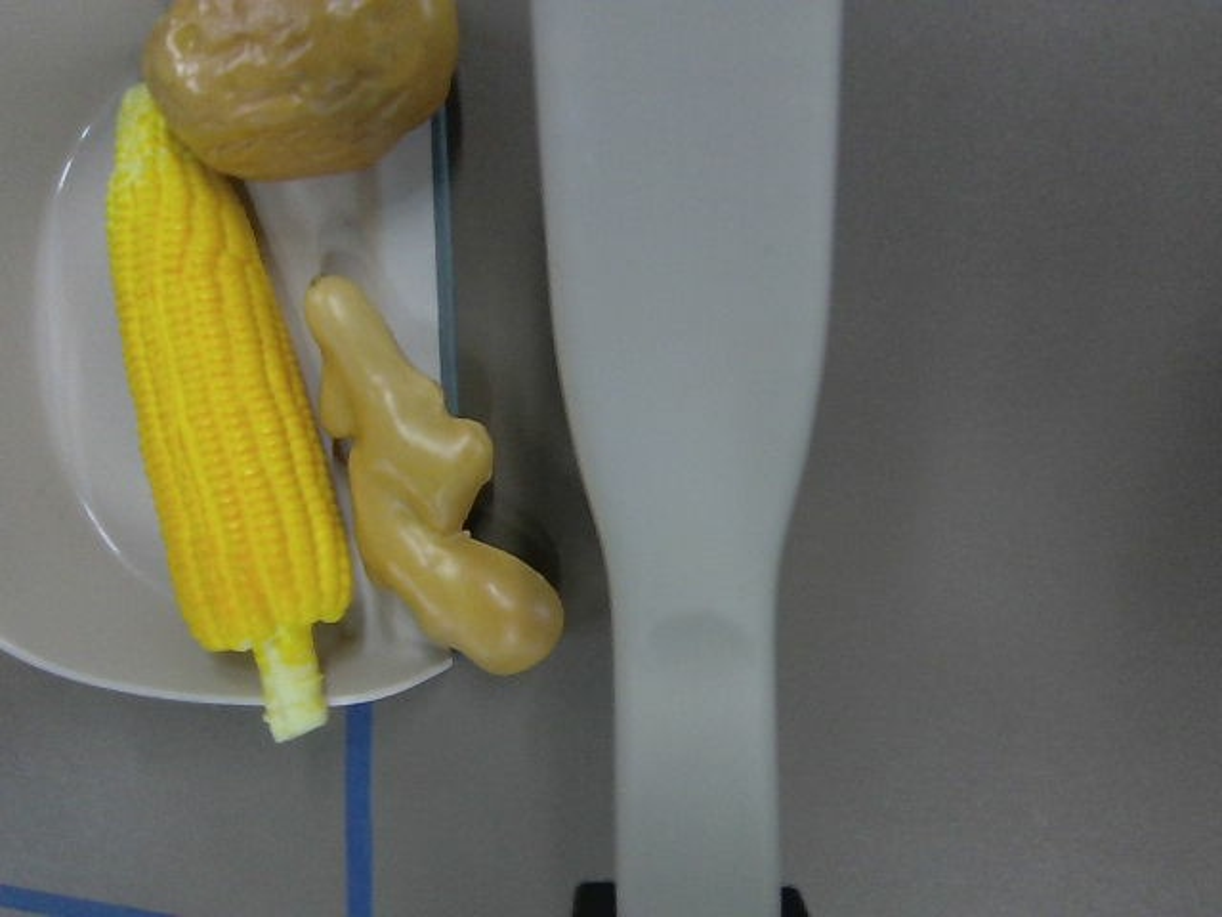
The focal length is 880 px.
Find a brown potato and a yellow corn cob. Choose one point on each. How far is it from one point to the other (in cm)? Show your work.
Brown potato: at (273, 86), depth ~ 23.6 cm
Yellow corn cob: at (235, 467), depth ~ 25.7 cm
Difference across the image ~ 10.4 cm
Depth difference = 25.7 - 23.6 = 2.1 cm
Total distance = sqrt(difference across the image**2 + depth difference**2) = sqrt(10.4**2 + 2.1**2) = 10.6 cm
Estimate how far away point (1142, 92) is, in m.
0.238
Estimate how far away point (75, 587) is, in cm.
28.9
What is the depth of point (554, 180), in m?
0.120
